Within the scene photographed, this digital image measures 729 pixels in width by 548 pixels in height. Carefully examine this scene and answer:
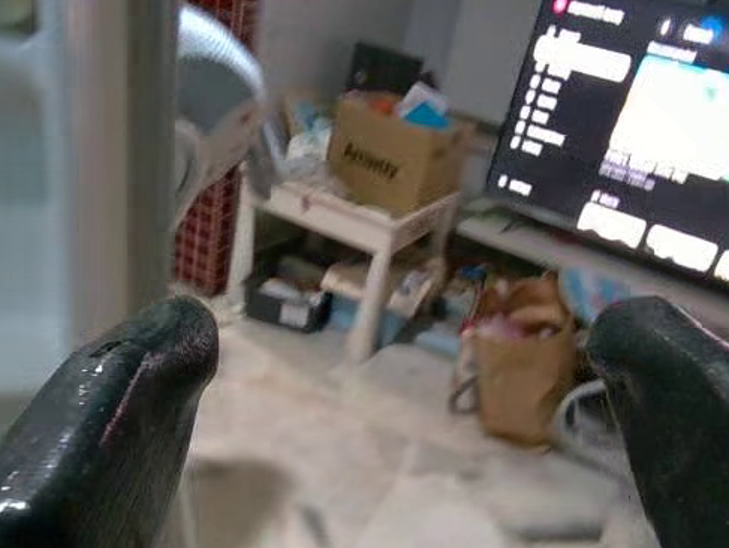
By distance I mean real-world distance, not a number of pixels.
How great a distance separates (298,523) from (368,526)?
0.401 feet

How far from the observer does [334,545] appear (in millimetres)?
998

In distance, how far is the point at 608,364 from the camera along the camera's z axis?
0.096m

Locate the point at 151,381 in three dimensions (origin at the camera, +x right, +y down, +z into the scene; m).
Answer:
(-0.027, 0.014, 0.076)

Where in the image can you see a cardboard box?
(388,148)

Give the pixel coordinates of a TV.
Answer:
(696, 138)

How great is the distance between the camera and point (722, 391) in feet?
0.231

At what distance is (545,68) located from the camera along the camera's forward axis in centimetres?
168.5

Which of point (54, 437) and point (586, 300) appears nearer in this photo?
point (54, 437)

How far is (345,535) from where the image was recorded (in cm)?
102.1

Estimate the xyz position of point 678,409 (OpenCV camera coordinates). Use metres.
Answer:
(0.040, 0.017, 0.076)

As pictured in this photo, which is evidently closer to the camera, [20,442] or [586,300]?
[20,442]

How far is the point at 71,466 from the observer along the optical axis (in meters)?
0.060

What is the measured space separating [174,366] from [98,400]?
15 mm

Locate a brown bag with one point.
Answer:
(524, 357)

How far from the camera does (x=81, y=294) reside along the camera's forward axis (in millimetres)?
384

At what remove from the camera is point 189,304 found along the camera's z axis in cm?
9.9

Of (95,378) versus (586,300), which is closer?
(95,378)

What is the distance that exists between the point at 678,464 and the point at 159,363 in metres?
0.067

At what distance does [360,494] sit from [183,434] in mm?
1087

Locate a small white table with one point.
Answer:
[351,229]
